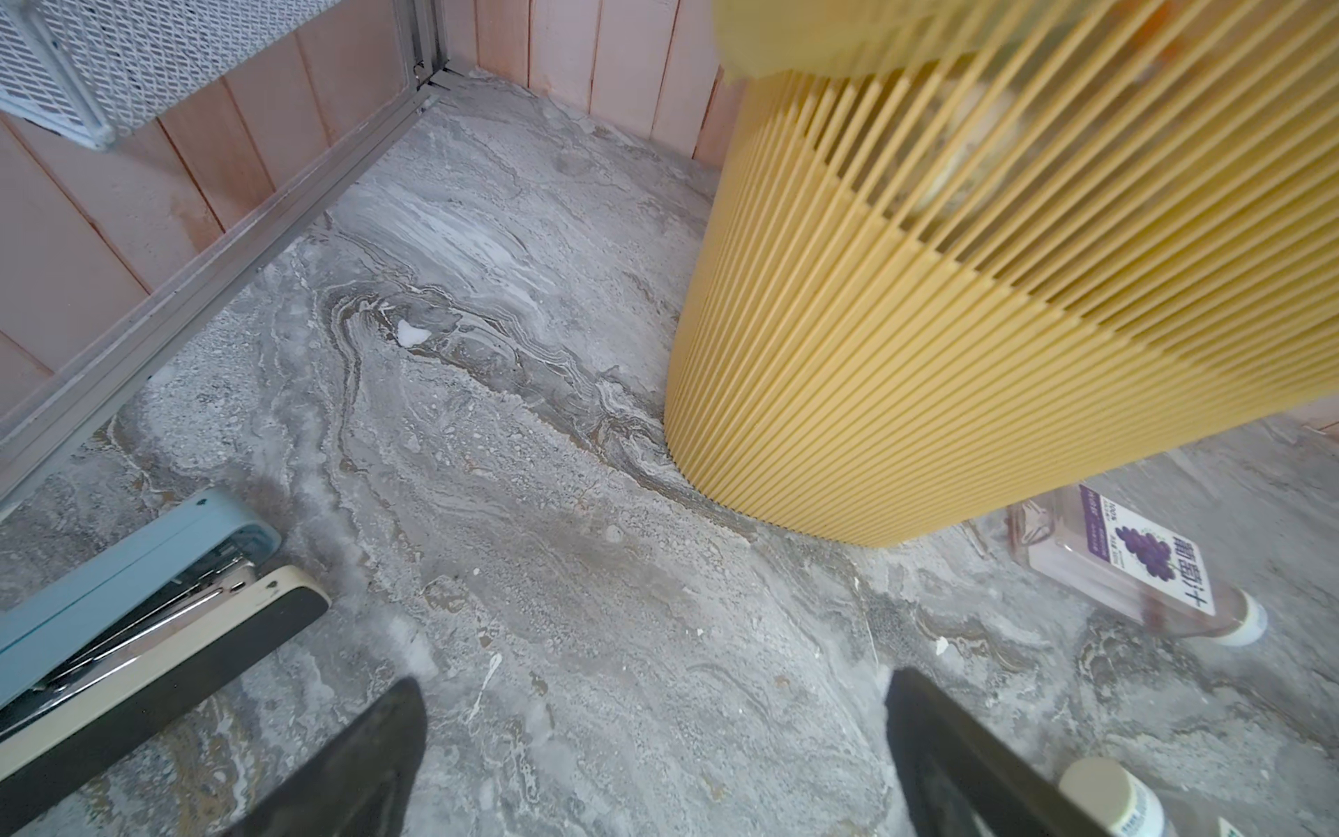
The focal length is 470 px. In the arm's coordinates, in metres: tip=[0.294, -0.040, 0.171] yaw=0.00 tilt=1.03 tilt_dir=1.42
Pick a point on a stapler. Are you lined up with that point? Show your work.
Stapler: pixel (127, 640)
Spot straight below the gripper: (573, 726)
Error right in the image ≈ -0.179 m
Error up in the image ≈ 0.028 m
Image right, in the arm's axes = (cos(yaw), sin(yaw)) = (cos(0.00), sin(0.00)) = (1.000, 0.000)
Image up, in the arm's axes = (-sin(yaw), cos(yaw)) = (0.000, 1.000)
Move = error right × image right + error up × image up = -0.179 × (1.000, 0.000) + 0.028 × (0.000, 1.000) = (-0.179, 0.028) m
Target = tip + move = (0.294, -0.040) + (-0.179, 0.028) = (0.115, -0.012) m
Length of the move = √((-0.179)² + 0.028²) = 0.181 m
Lined up (within 0.02 m)? 0.181 ≥ 0.02, so no
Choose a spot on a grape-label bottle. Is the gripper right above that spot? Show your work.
Grape-label bottle: pixel (1081, 538)
Spot straight below the gripper: (573, 726)
Error right in the image ≈ 0.318 m
Error up in the image ≈ 0.095 m
Image right, in the arm's axes = (cos(yaw), sin(yaw)) = (cos(0.00), sin(0.00)) = (1.000, 0.000)
Image up, in the arm's axes = (-sin(yaw), cos(yaw)) = (0.000, 1.000)
Move = error right × image right + error up × image up = 0.318 × (1.000, 0.000) + 0.095 × (0.000, 1.000) = (0.318, 0.095) m
Target = tip + move = (0.294, -0.040) + (0.318, 0.095) = (0.612, 0.055) m
Length of the move = √(0.318² + 0.095²) = 0.332 m
Lined up (within 0.02 m)? 0.332 ≥ 0.02, so no
